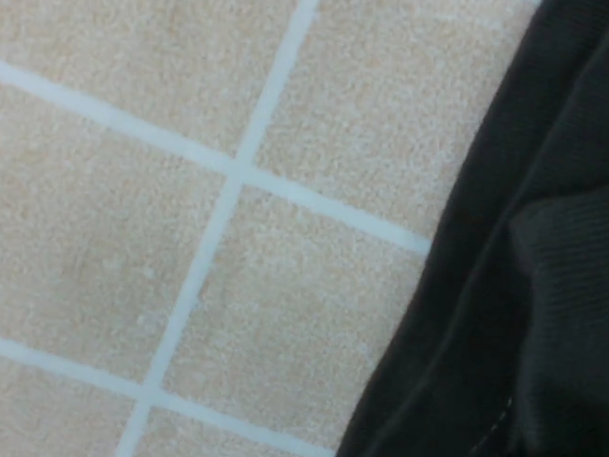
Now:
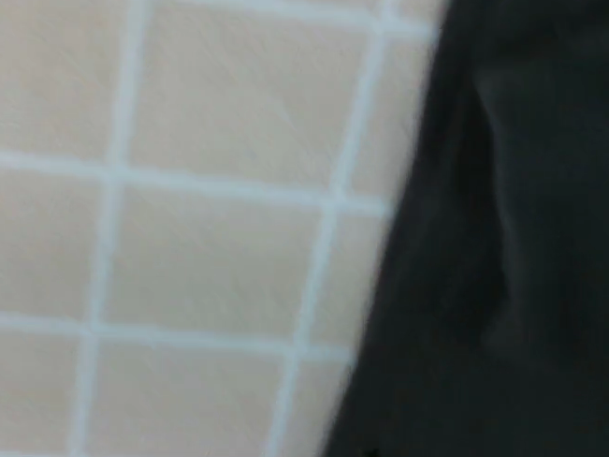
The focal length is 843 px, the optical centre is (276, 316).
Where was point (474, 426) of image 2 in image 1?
out of view
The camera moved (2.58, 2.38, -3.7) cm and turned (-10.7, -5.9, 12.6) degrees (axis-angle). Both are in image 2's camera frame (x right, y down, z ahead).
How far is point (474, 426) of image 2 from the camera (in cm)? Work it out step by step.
In image 1: out of view, so can't triangulate
Estimated depth ≈ 21.0 cm
